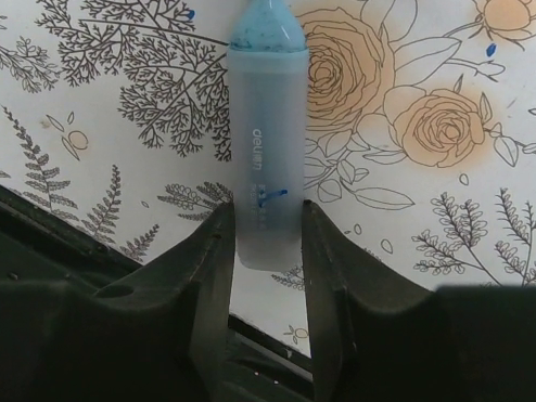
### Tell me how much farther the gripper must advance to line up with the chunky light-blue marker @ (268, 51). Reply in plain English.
Approximately 1.4cm.

